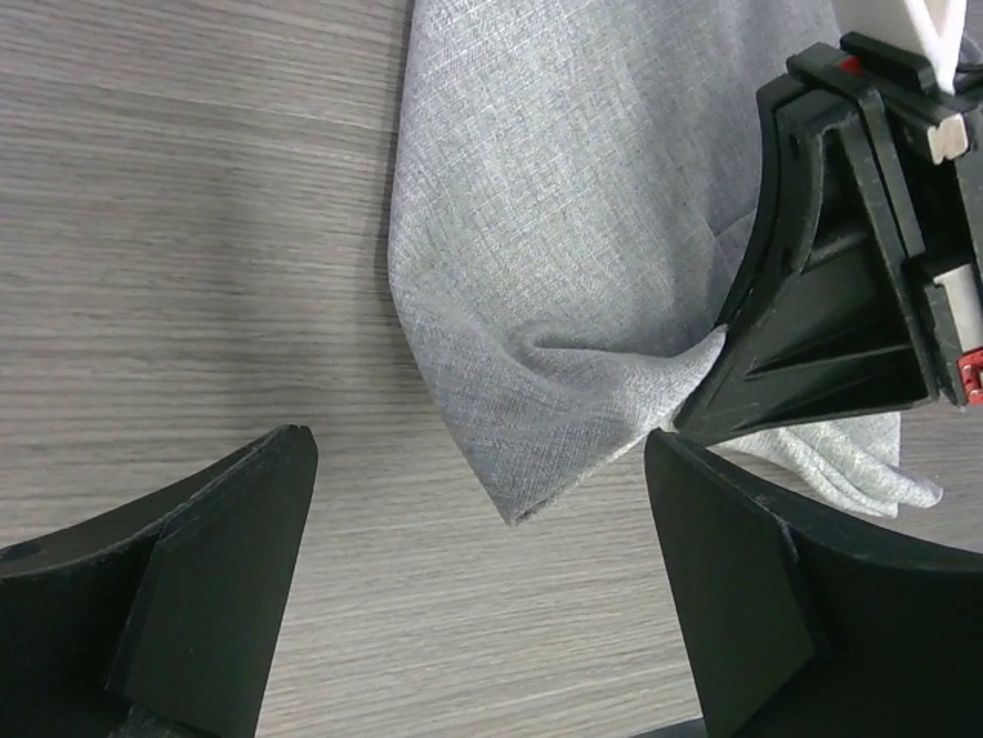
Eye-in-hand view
How far from the tips of my gripper is the cloth @ (x=578, y=162)? About 4.6 inches.
